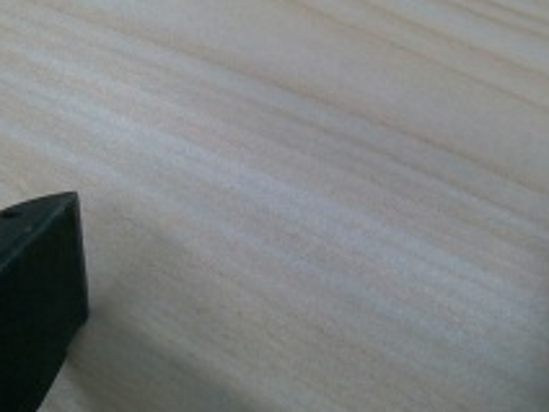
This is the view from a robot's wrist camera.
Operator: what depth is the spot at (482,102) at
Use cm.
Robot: Around 11.6 centimeters.
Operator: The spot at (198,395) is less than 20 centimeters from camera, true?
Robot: Yes.
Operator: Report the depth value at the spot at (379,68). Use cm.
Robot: Close to 12.0 centimeters.
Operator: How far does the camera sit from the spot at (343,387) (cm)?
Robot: Roughly 9.4 centimeters from the viewpoint.
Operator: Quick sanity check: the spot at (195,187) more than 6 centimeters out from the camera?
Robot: Yes.
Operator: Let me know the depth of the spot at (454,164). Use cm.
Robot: Estimated at 11.0 centimeters.
